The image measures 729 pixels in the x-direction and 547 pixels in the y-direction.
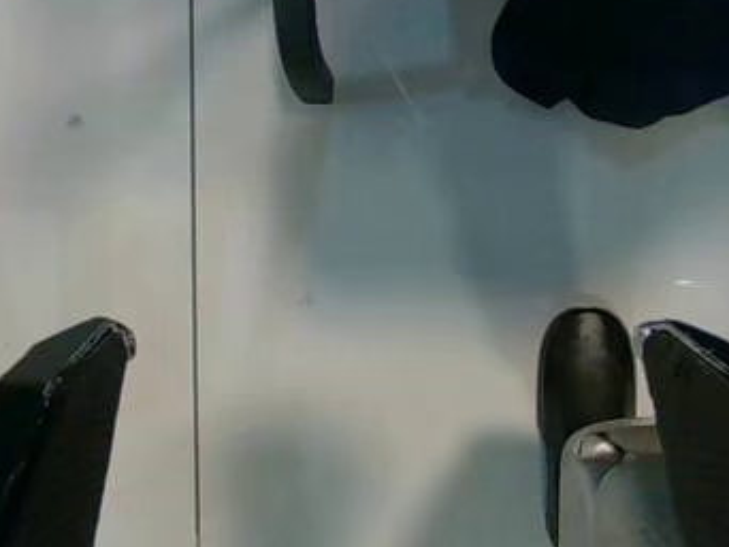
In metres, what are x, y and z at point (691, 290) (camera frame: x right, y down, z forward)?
(0.229, 0.011, 0.617)

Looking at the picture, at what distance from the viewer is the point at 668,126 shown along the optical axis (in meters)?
0.599

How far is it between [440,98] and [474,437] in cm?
24.8

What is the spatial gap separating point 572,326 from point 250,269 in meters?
0.240

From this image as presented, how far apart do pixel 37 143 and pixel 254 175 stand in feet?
0.603

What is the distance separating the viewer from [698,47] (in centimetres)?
56.3

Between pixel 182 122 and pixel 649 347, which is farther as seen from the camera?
pixel 182 122

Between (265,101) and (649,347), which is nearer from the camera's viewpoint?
(649,347)

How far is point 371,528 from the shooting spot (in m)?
0.664

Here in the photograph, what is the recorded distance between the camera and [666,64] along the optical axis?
1.883 ft

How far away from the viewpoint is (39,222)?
69.0 centimetres

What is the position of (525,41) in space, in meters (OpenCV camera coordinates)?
(0.112, -0.161, 0.600)

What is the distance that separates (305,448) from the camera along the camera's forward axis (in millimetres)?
666

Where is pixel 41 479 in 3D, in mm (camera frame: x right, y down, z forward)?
(-30, 19, 79)

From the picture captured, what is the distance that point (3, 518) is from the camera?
2.90 inches

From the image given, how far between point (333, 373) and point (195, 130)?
0.213 m

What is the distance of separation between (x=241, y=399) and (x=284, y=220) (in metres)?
0.143

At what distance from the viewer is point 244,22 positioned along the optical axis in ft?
2.114

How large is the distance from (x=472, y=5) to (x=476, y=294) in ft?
0.678

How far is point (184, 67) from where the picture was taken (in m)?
0.656
